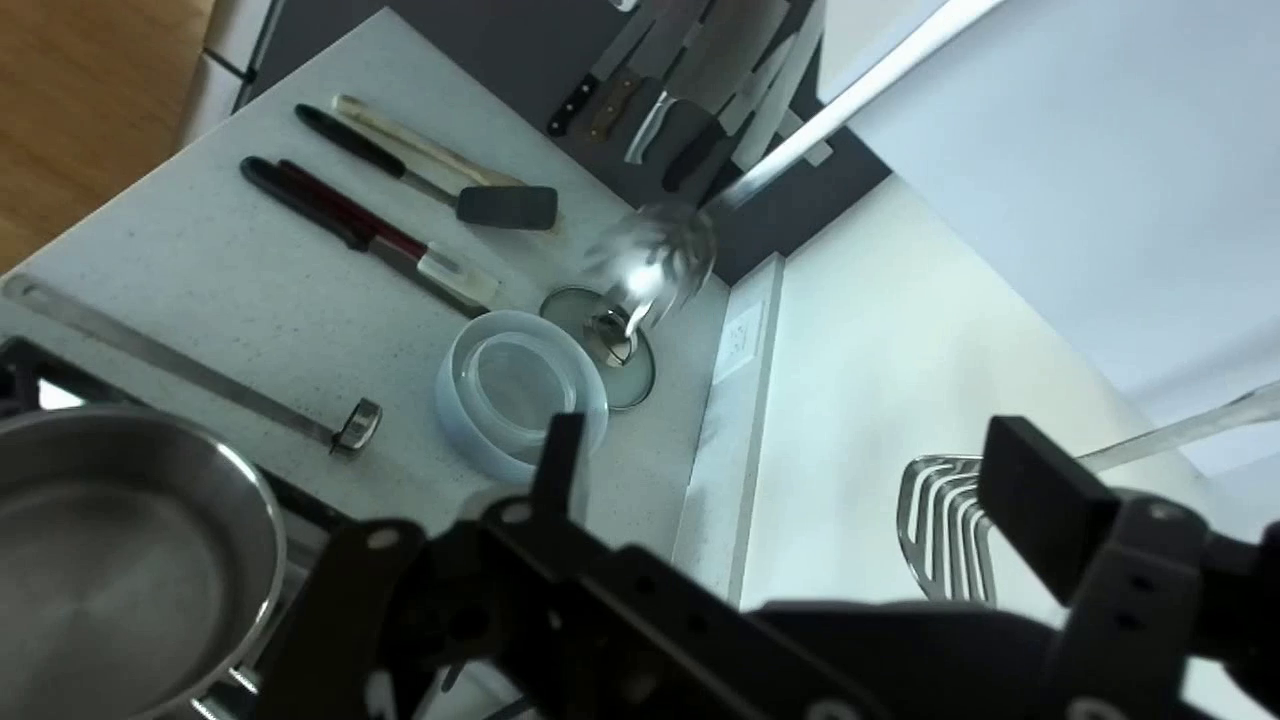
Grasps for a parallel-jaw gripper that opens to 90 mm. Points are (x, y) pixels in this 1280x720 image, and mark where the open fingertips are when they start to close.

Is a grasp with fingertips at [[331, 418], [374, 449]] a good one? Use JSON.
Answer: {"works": true}

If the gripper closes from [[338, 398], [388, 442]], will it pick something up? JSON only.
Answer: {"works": true}

